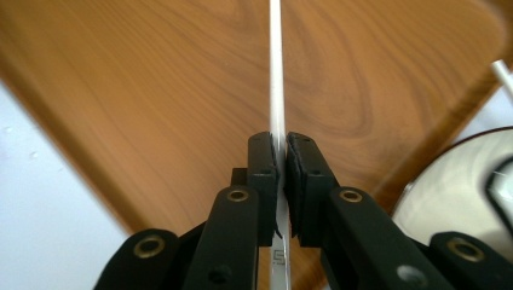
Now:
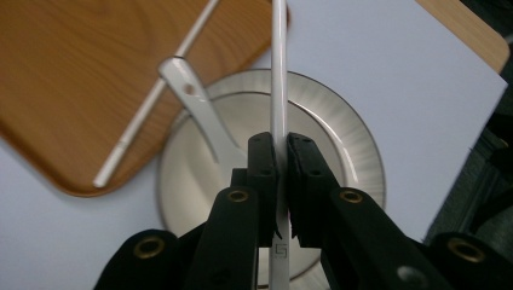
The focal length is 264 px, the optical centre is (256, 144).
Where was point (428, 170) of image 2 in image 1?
out of view
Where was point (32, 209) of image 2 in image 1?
out of view
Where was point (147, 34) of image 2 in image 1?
[308, 58]
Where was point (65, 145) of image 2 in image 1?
hidden
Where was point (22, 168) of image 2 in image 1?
hidden
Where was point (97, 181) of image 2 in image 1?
out of view
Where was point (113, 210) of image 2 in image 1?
out of view
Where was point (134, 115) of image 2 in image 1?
hidden
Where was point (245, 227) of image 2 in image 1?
on the gripper
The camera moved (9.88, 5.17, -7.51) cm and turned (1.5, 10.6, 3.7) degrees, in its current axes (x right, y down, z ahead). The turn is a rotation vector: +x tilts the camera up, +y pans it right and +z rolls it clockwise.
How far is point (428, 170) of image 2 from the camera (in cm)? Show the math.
In image 1: out of view, so can't triangulate
Estimated depth ≈ 27.2 cm
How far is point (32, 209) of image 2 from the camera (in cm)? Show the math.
In image 1: out of view, so can't triangulate
Estimated depth ≈ 19.0 cm
